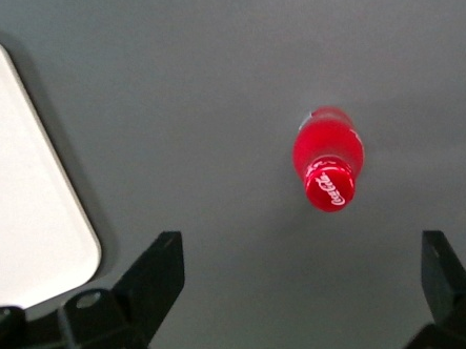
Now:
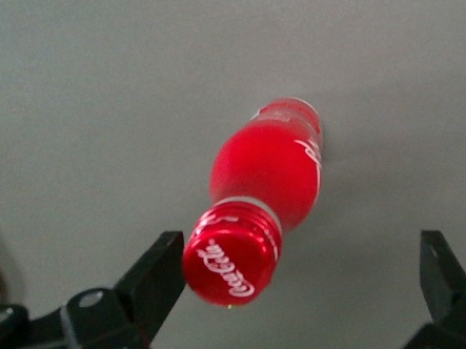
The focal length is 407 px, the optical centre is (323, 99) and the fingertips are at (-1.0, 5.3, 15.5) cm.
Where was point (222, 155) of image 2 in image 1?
[297, 142]
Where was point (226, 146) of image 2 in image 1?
[298, 137]
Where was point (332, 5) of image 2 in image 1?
[362, 28]
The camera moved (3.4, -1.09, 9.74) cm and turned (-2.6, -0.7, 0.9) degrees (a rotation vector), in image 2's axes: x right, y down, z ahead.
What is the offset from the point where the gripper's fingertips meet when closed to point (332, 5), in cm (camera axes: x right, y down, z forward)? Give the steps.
Same point in image 1: (362, 28)
Lens distortion: small
Corrected for the turn = (362, 28) rotated by (2.6, 0.7, -0.9) degrees = (366, 8)
Disparity in x = 366 - 332 = 34 px
Pixels from centre = 366 - 323 = 43 px
Depth = (focal length * move right - pixels from centre * move ahead) / disparity = (407 * 3.4 - 43 * 9.74) / 34 = (1383.8 - 418.82) / 34 = 964.98 / 34 = 28.4 cm
Right of the camera = (x - centre x) * depth / focal length = (332 - 323) * 28.4 / 407 = 0.6 cm
Down from the camera = (y - centre y) * depth / focal length = (5 - 99) * 28.4 / 407 = -6.6 cm
Offset = (right, down, depth) - fingertips = (0.6, -6.6, 28.4) - (-1.0, 5.3, 15.5) = (1.6, -11.9, 12.9) cm
If I closed now, would that point be between the fingertips? no
